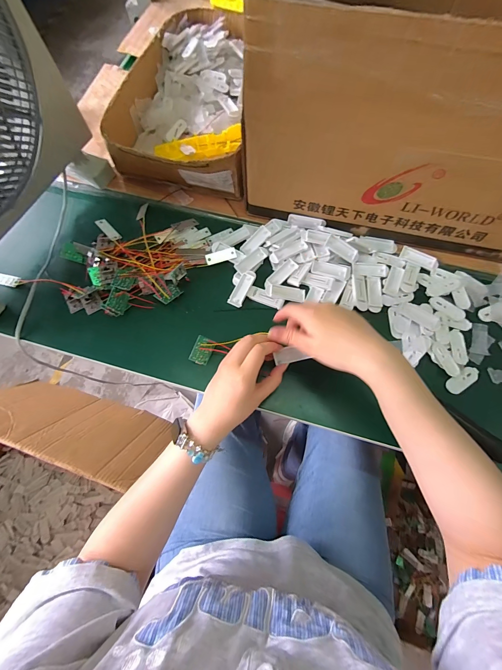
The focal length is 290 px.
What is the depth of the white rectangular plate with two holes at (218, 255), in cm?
44.0
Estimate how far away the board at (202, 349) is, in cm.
38.9
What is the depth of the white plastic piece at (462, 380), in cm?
38.0
